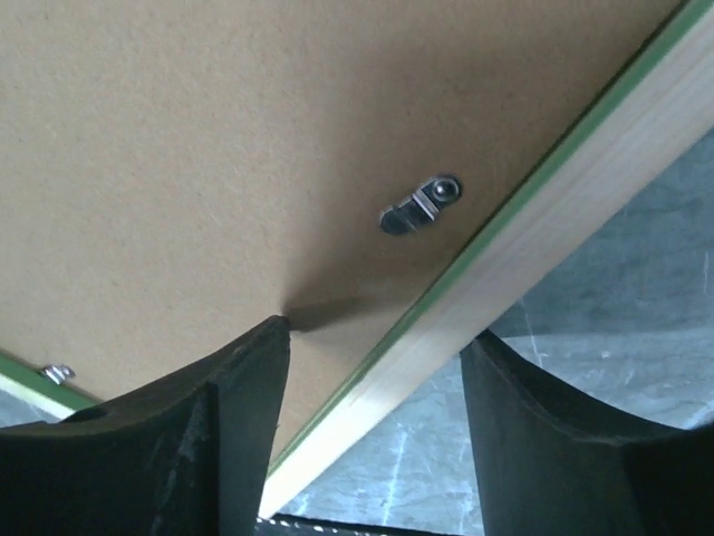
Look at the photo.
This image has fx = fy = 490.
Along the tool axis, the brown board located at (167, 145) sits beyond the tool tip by 19 mm.
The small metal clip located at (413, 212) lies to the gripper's right.
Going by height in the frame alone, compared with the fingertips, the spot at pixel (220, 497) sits lower.
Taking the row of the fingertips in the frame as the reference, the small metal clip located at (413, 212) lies above it.
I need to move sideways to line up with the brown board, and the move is 51 mm left.
